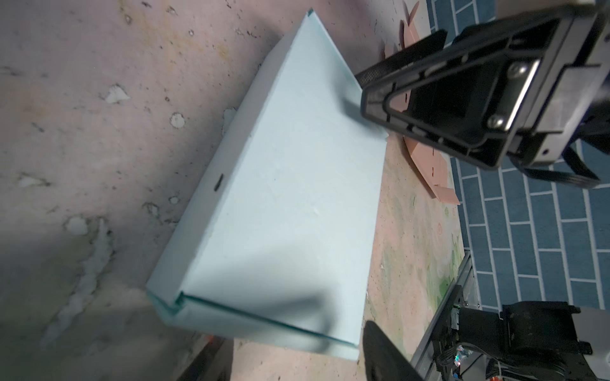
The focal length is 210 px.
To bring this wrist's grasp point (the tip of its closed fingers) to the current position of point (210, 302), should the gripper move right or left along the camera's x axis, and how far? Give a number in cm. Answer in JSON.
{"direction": "left", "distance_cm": 2.6}

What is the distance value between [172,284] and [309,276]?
54mm

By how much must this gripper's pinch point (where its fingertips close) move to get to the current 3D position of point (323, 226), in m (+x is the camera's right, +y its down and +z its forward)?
(0.014, -0.042, 0.014)

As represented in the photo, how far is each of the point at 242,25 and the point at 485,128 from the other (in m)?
0.155

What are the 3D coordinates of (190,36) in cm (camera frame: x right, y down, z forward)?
(-5.7, -8.6, 11.4)

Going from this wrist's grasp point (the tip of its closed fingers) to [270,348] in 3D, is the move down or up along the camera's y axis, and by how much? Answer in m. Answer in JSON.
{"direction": "down", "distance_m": 0.026}

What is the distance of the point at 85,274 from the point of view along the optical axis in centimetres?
7.8

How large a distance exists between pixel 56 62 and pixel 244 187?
3.19 inches

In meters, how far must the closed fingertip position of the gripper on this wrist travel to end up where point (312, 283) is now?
0.021

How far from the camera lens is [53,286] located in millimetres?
72

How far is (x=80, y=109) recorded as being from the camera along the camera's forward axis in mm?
82

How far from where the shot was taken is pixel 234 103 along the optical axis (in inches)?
5.06

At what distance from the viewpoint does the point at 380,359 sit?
0.072 m

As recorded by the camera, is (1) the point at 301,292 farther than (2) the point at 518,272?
No

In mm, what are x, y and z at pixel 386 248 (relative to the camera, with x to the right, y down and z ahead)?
(105, 44, 250)

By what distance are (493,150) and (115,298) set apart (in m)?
0.191

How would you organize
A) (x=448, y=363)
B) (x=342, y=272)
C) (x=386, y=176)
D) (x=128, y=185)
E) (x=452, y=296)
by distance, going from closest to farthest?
(x=128, y=185)
(x=342, y=272)
(x=386, y=176)
(x=448, y=363)
(x=452, y=296)

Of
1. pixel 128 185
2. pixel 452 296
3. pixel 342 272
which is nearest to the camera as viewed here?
pixel 128 185

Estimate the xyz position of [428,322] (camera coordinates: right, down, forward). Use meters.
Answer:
(0.199, 0.161, 0.322)

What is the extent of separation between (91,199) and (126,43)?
2.60 inches

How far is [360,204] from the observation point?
5.28 inches

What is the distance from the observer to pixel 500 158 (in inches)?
4.53

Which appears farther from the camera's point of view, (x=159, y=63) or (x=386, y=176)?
(x=386, y=176)

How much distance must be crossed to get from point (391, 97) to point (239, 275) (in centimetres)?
11.6

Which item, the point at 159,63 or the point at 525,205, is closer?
the point at 159,63

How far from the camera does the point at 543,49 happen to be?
92 millimetres

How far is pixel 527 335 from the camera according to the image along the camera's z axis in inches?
11.37
